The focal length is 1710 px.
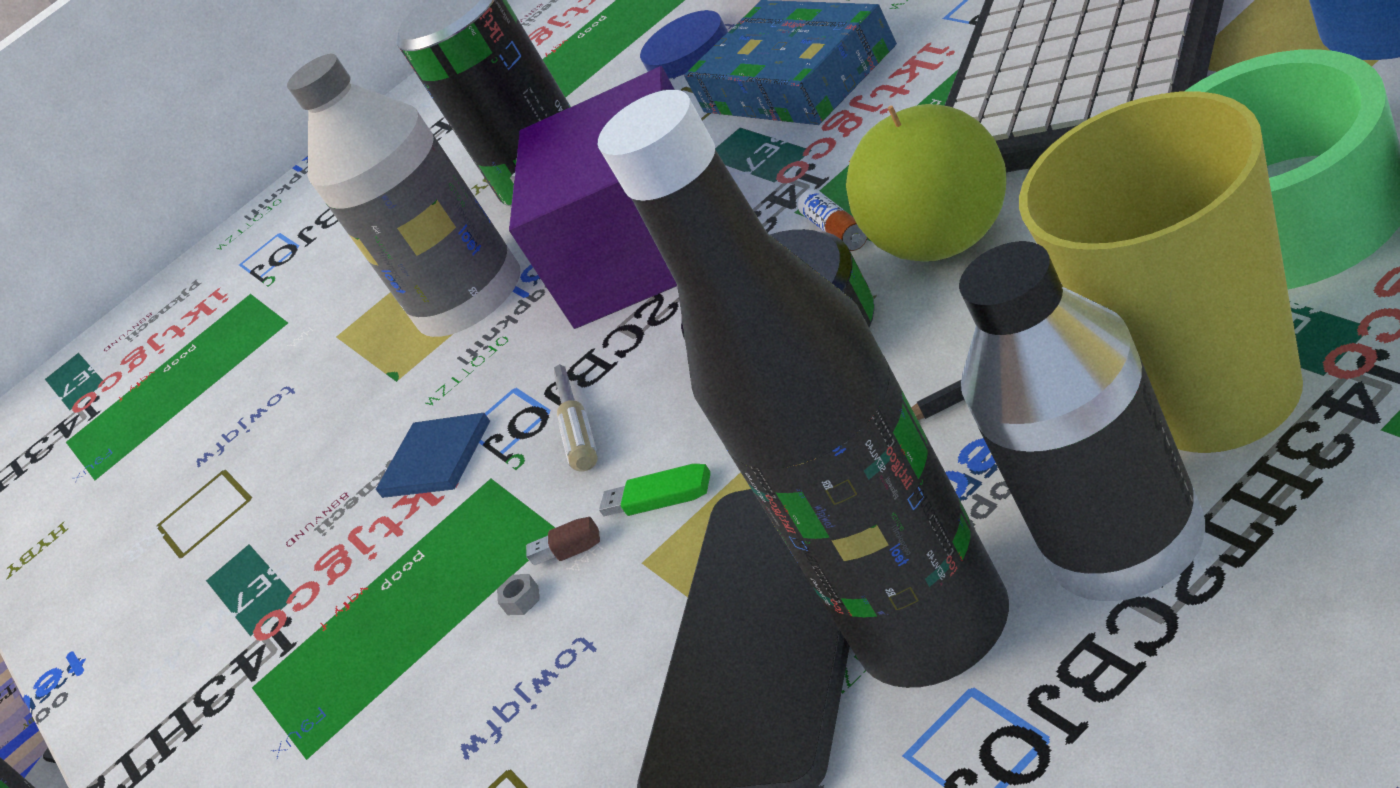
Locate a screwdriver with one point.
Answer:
[574, 426]

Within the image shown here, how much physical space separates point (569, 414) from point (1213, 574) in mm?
330

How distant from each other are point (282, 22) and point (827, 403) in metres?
0.785

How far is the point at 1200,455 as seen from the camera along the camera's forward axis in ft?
2.051

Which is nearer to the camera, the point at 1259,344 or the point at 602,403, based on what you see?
the point at 1259,344

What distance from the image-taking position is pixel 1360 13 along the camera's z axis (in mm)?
735

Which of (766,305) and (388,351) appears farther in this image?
(388,351)

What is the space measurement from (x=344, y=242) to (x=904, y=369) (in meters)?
0.482

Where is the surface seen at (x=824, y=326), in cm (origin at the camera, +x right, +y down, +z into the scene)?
(3.8, -2.1, 52.5)

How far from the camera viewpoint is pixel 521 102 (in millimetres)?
969

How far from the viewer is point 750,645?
647 mm

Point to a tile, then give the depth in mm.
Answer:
(433, 455), 849 mm

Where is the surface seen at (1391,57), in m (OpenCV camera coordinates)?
(0.301, -0.146, 0.743)

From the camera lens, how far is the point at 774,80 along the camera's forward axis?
926 millimetres

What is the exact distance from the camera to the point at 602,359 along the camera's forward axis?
855 millimetres

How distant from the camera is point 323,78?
0.868m

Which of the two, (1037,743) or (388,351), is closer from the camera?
(1037,743)

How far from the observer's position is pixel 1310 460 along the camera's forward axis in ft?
1.968

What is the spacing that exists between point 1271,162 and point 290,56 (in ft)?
2.375
